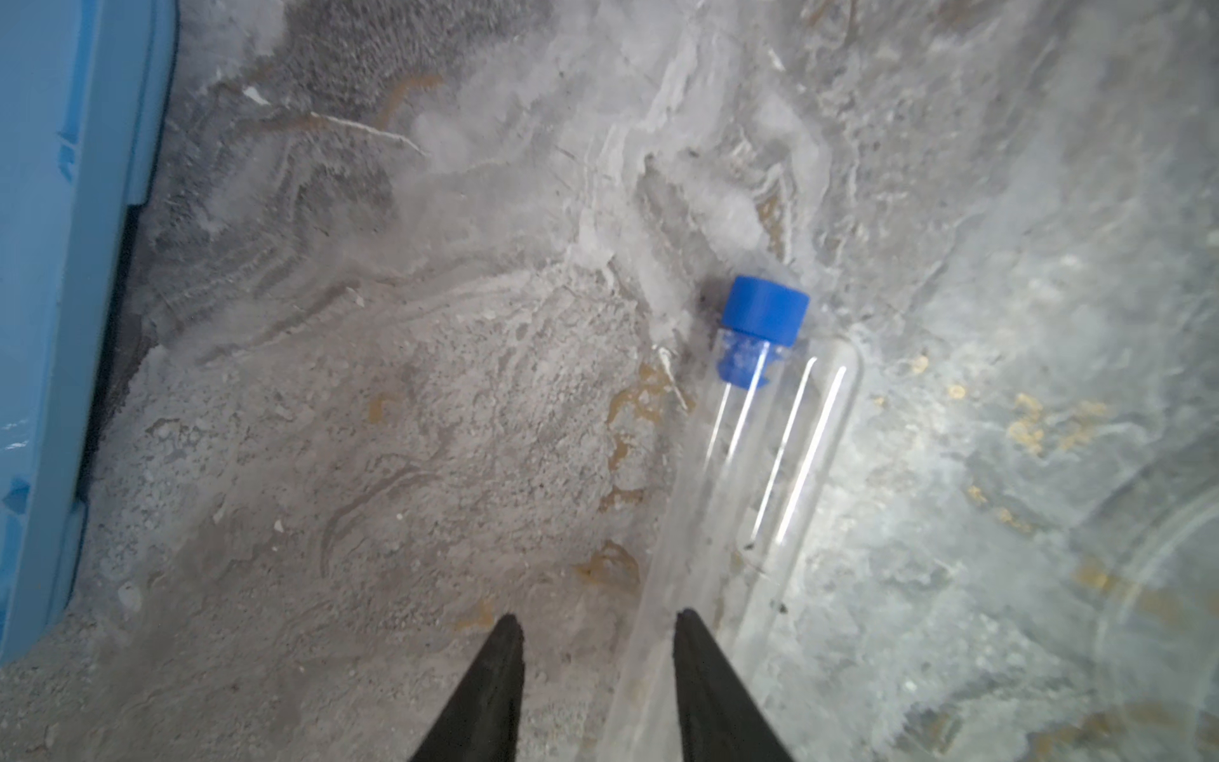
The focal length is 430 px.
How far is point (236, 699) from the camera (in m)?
0.14
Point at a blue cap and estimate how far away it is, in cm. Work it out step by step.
Position in the image: (764, 310)
Edge pixels: (729, 298), (802, 322)
Apparent span = √((802 - 729)² + (322 - 298)²) = 77 px
Physical span ≈ 1.5 cm
Depth = focal length · physical span / apparent span = 430 · 1.5 / 77 = 8.4 cm
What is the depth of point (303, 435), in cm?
12.3
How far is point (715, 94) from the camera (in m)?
0.09
